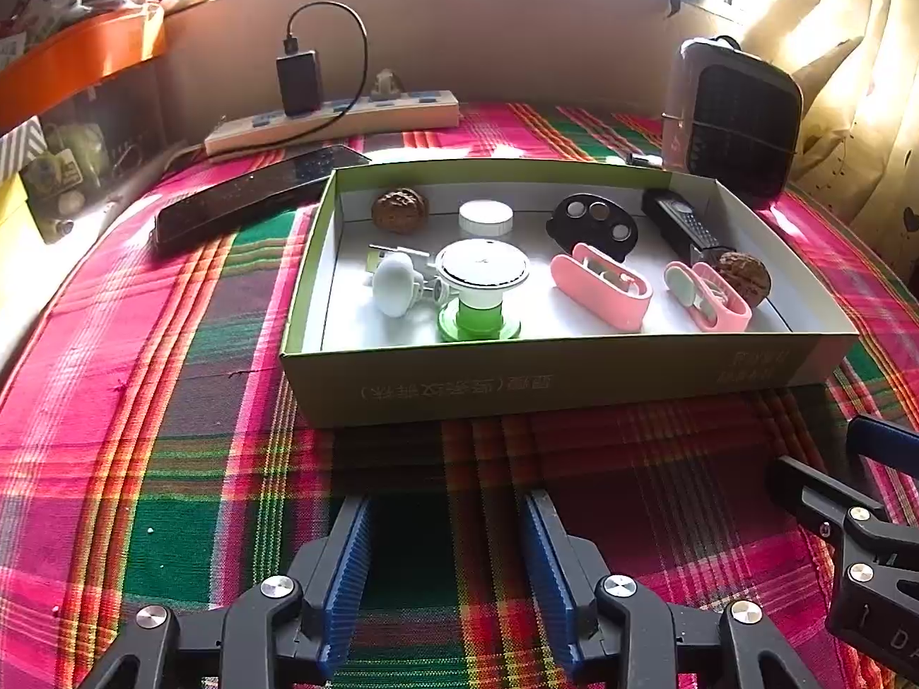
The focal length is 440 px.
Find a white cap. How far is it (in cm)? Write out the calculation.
Location: (486, 218)
Edges: (459, 218), (512, 218)
Apparent size = 512 − 459 = 53 px
True size ≈ 2.6 cm
Distance from the camera = focal length × true size / apparent size = 440 × 2.6 / 53 = 21.6 cm
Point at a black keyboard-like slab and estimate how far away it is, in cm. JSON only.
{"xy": [256, 196], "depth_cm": 25.1}
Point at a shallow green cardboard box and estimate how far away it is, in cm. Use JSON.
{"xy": [560, 383], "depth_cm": 13.6}
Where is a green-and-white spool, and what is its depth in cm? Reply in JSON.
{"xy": [480, 287], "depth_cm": 14.2}
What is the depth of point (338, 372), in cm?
12.2
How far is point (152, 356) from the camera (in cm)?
17.3
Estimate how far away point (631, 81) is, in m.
0.44
